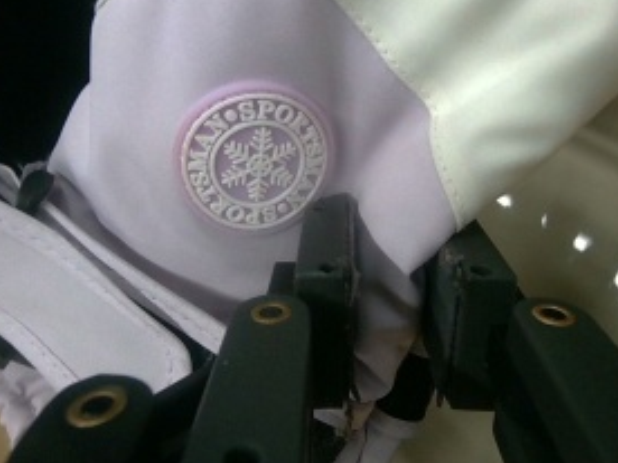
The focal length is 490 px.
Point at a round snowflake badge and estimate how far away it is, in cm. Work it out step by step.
Position in the image: (254, 148)
Endpoints: (180, 161), (328, 161)
Size in pixels = 328 - 180 = 148 px
True size ≈ 2.7 cm
Distance = focal length · true size / size in pixels = 490 · 2.7 / 148 = 8.9 cm
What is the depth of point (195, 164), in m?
0.09
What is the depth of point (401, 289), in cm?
9.7
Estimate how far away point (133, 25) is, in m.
0.08
